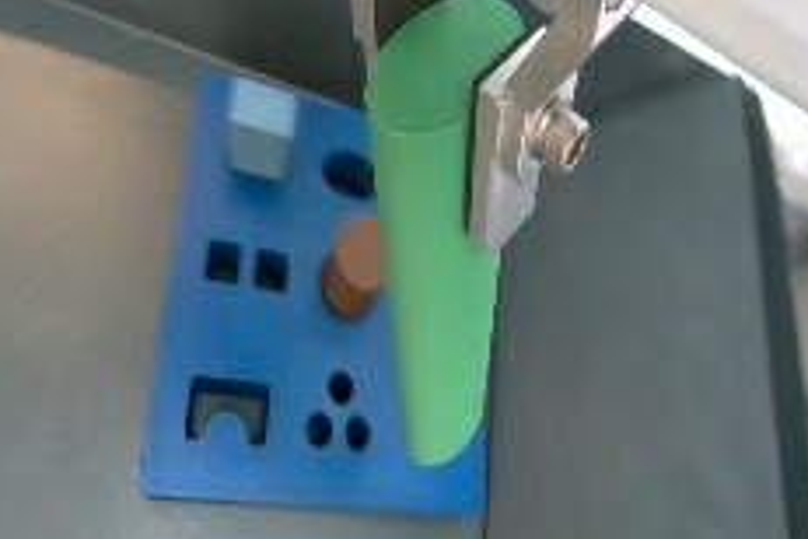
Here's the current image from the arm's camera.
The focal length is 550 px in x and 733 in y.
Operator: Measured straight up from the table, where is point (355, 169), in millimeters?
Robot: Measured up from the table, point (355, 169) is at 30 mm.
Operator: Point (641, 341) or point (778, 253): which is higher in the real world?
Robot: The one that's higher is point (778, 253).
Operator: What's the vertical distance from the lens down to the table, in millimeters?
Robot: The lens's height over the table is 428 mm.
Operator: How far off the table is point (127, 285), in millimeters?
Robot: Relative to the table, the height of point (127, 285) is 0 mm.
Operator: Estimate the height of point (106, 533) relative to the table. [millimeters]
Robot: Relative to the table, the height of point (106, 533) is 0 mm.
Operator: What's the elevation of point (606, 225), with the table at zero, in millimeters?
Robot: Measured up from the table, point (606, 225) is at 77 mm.
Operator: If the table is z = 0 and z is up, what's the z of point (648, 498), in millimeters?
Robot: Measured up from the table, point (648, 498) is at 99 mm.
